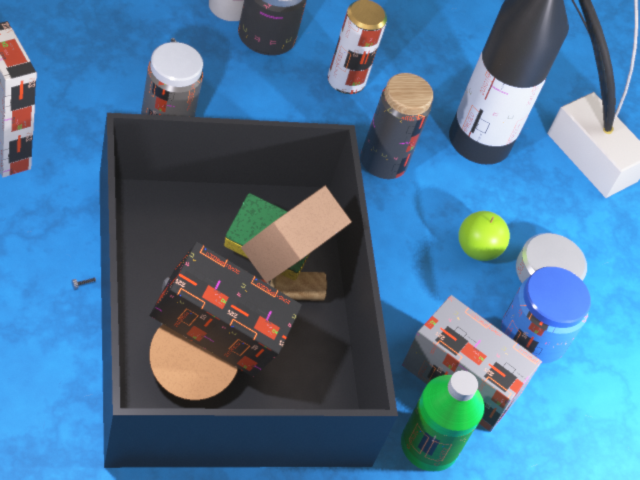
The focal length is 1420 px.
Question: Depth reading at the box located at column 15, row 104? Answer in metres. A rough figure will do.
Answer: 1.6

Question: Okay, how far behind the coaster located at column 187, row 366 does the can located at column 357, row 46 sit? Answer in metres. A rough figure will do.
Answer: 0.3

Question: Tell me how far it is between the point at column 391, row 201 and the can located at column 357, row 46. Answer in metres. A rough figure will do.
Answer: 0.2

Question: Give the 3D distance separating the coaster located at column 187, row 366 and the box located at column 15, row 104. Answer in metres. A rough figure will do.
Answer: 0.4

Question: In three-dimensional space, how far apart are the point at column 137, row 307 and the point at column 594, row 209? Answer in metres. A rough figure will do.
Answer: 0.6

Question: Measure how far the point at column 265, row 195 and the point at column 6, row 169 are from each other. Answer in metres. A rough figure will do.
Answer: 0.3

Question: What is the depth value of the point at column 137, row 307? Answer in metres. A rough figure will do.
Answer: 1.7

